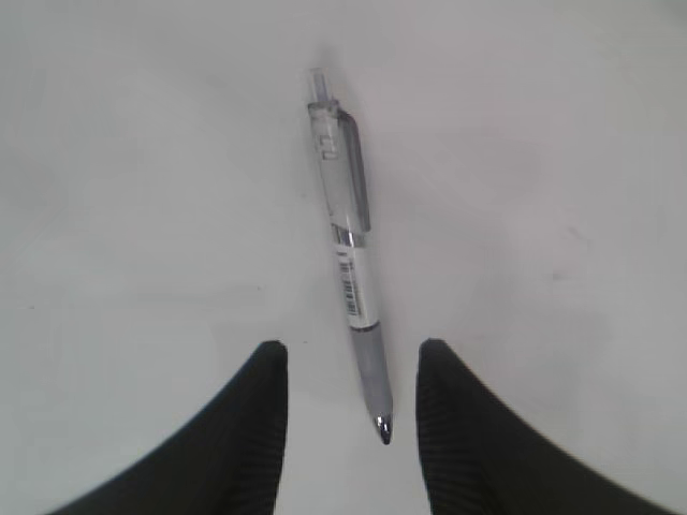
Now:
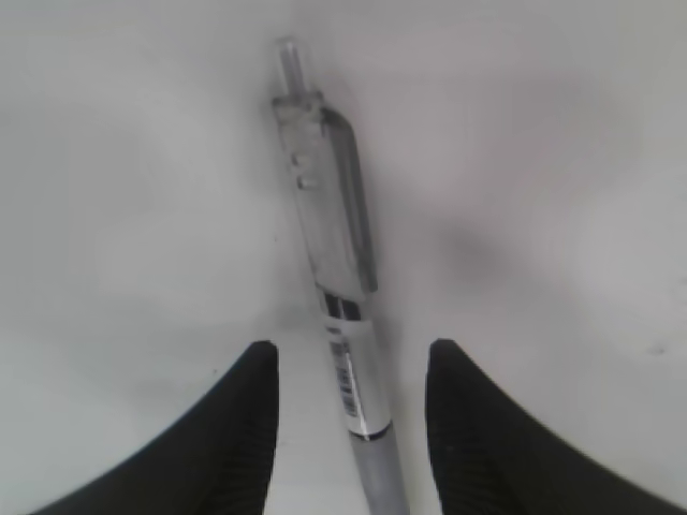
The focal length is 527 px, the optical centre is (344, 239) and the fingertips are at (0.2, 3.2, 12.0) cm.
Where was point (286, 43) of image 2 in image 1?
[317, 71]
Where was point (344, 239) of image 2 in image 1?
[350, 193]
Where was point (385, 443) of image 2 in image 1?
[375, 335]
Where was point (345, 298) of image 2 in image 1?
[350, 232]
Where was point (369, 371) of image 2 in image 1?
[366, 283]
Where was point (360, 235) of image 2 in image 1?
[360, 192]
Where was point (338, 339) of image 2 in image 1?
[345, 260]
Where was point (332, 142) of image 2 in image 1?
[344, 131]
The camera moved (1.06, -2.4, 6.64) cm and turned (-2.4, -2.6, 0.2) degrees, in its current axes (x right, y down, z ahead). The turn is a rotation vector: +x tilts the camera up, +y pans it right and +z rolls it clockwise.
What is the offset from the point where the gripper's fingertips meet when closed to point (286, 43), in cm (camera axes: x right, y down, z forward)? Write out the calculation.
Same point in image 1: (317, 71)
Lens distortion: small
With the camera's turn undone = (317, 71) rotated by (2.4, 2.6, -0.2) degrees = (340, 47)
Disparity in x = 340 - 286 = 54 px
Pixels from centre = 340 - 344 = -4 px
Depth = (focal length * move right - pixels from centre * move ahead) / disparity = (527 * 1.06 - (-4) * 6.64) / 54 = (558.62 - (-26.56)) / 54 = 585.18 / 54 = 10.8 cm
Right of the camera = (x - centre x) * depth / focal length = (286 - 344) * 10.8 / 527 = -1.2 cm
Down from the camera = (y - centre y) * depth / focal length = (43 - 239) * 10.8 / 527 = -4.0 cm
From the fingertips = (right, down, depth) - fingertips = (-1.2, -4.0, 10.8) - (0.2, 3.2, 12.0) = (-1.4, -7.2, -1.2) cm
Between the fingers? no
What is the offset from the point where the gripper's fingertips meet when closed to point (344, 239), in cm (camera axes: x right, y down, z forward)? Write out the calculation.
Same point in image 1: (350, 193)
Lens distortion: small
With the camera's turn undone = (350, 193) rotated by (2.4, 2.6, -0.2) degrees = (374, 171)
Disparity in y = 171 - 239 = -68 px
Pixels from centre = 171 - 239 = -68 px
Depth = (focal length * move down - pixels from centre * move ahead) / disparity = (527 * (-2.4) - (-68) * 6.64) / (-68) = (-1264.8 - (-451.52)) / (-68) = -813.28 / (-68) = 12.0 cm
Right of the camera = (x - centre x) * depth / focal length = (344 - 344) * 12.0 / 527 = 0.0 cm
Down from the camera = (y - centre y) * depth / focal length = (239 - 239) * 12.0 / 527 = 0.0 cm
From the fingertips = (right, down, depth) - fingertips = (0.0, 0.0, 12.0) - (0.2, 3.2, 12.0) = (-0.2, -3.2, 0.0) cm
Between the fingers? no
